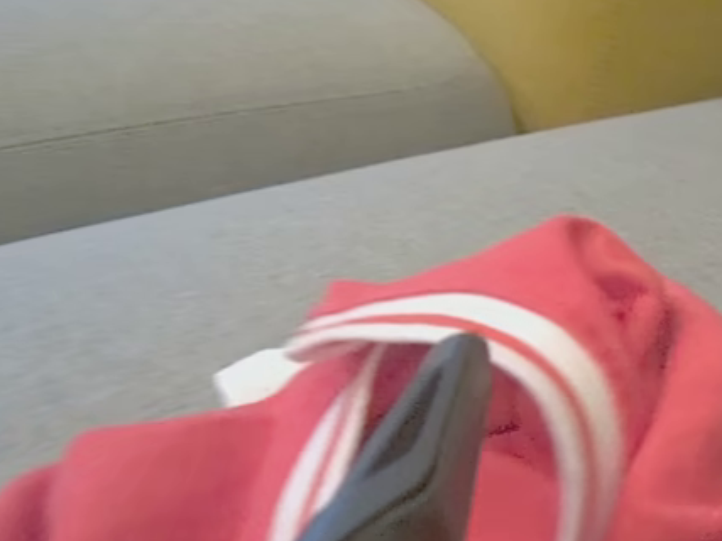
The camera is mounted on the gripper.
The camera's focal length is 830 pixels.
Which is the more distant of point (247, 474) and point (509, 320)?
Point (247, 474)
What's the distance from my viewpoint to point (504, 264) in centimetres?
14.9 centimetres
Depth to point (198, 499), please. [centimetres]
16.1 centimetres
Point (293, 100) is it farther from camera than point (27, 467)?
Yes
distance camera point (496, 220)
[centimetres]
33.0 centimetres
